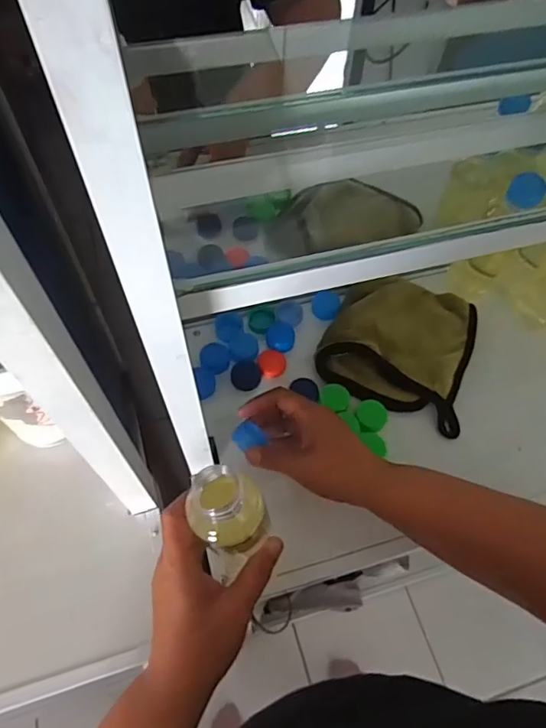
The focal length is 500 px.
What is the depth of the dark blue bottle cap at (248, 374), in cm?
53.2
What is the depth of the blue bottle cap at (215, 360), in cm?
53.4
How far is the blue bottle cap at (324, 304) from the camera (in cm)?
57.2
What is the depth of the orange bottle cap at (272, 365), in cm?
53.9
